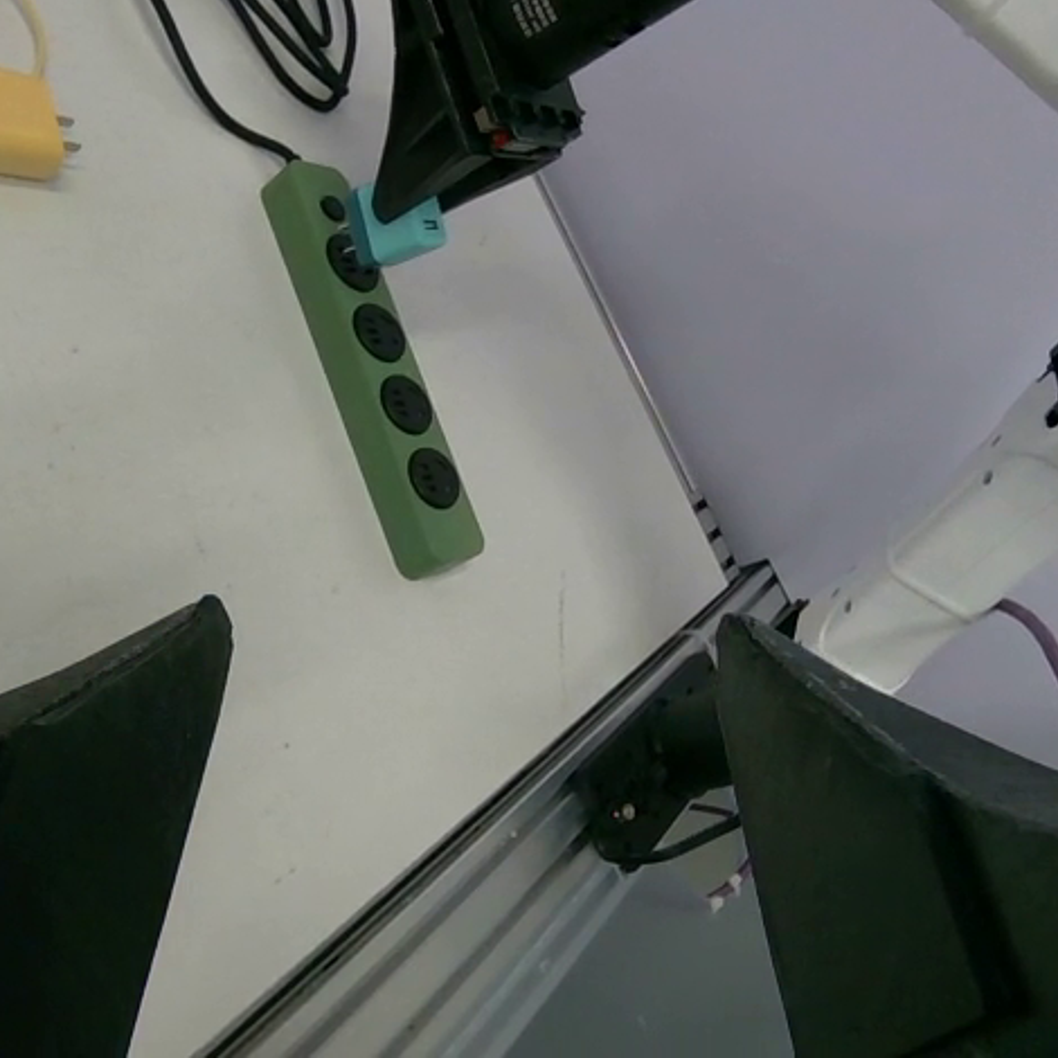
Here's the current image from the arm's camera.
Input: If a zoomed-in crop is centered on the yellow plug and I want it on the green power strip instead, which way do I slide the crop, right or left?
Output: Right
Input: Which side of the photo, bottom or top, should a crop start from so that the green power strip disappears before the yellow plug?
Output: Bottom
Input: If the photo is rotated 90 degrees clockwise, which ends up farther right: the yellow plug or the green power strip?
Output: The yellow plug
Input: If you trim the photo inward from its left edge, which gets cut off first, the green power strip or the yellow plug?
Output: The yellow plug
